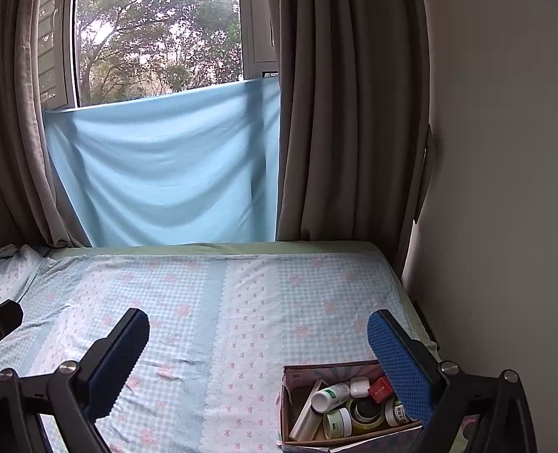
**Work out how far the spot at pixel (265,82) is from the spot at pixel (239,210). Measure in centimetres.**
Roughly 58.9 cm

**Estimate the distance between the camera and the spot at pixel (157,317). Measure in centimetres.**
Roughly 68.7 cm

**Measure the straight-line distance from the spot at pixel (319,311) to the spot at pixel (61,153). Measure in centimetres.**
Roughly 140.4 cm

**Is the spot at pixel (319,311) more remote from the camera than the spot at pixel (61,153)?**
No

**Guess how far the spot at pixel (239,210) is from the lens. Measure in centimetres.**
Roughly 120.2 cm

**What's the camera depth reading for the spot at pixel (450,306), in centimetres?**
Roughly 72.1 cm

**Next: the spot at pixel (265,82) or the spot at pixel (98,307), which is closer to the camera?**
The spot at pixel (98,307)

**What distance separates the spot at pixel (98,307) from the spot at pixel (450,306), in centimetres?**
Roughly 119.7 cm

